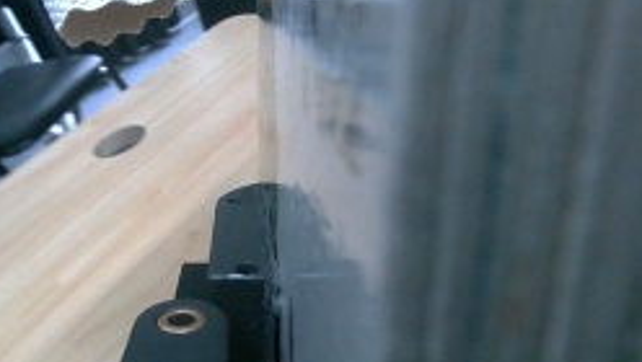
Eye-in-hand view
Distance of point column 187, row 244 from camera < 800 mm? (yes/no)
yes
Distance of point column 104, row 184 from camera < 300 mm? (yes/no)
no
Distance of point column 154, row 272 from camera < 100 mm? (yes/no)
no
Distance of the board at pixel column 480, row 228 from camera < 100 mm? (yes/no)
yes
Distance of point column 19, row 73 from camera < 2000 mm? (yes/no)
yes
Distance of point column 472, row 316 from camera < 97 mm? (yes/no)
yes
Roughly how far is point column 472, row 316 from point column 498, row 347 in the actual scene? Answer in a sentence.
The segment joining point column 472, row 316 and point column 498, row 347 has a length of 3 mm.
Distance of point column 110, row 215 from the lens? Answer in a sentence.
From where the picture was taken, point column 110, row 215 is about 388 mm away.
